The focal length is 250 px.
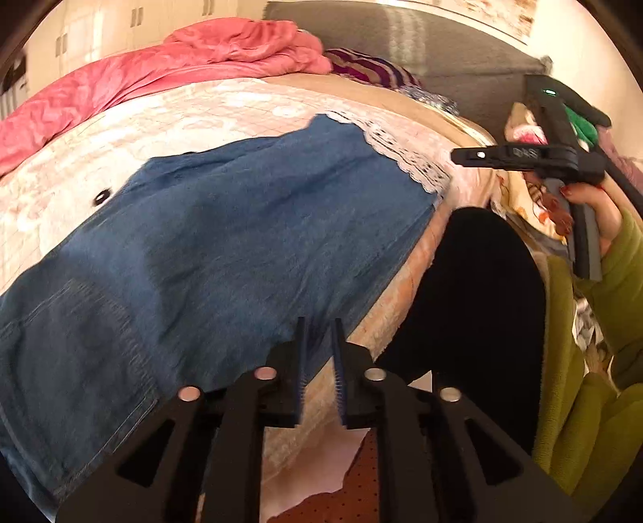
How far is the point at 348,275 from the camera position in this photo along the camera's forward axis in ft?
0.569

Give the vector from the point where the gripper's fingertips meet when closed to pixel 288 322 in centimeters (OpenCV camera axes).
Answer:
(-1.8, -0.2, 1.2)

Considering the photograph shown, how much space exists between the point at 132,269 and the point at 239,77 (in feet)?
2.813

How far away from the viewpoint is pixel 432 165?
0.952 ft

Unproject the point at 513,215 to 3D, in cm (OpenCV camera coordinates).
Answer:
(68.4, -17.4, 65.6)

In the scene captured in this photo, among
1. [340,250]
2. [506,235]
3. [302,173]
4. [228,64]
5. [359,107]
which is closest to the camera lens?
[340,250]

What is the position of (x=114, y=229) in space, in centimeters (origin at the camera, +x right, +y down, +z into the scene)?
(-14.9, -2.6, 13.3)

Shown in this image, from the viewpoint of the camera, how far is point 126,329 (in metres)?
0.107

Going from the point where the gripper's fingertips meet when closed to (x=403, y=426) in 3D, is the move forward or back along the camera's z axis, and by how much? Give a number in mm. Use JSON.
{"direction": "back", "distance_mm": 78}

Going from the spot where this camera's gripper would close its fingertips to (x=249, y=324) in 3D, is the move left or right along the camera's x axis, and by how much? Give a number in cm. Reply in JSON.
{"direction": "left", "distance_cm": 3.9}

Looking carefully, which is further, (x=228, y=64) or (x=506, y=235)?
(x=228, y=64)

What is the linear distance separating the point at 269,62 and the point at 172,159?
847 mm

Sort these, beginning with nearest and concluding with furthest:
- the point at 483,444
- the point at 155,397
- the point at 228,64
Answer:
the point at 483,444, the point at 155,397, the point at 228,64

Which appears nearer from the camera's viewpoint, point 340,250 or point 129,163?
point 340,250

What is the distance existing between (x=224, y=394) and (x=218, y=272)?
0.090 m

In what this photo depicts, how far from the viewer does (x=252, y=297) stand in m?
0.144

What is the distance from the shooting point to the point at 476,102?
0.884m

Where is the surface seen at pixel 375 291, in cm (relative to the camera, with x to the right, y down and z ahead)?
(4.2, 1.9, 18.2)

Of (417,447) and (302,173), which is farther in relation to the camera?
(302,173)

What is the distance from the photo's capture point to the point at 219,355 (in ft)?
0.390

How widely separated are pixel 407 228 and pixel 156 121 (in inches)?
18.03

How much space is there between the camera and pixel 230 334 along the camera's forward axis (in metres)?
0.127

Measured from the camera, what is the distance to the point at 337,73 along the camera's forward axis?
98.4 centimetres

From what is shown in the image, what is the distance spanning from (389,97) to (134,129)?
79.0 cm

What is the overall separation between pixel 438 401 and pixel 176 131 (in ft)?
1.425

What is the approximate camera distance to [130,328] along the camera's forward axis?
0.355 feet

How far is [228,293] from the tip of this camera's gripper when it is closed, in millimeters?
58
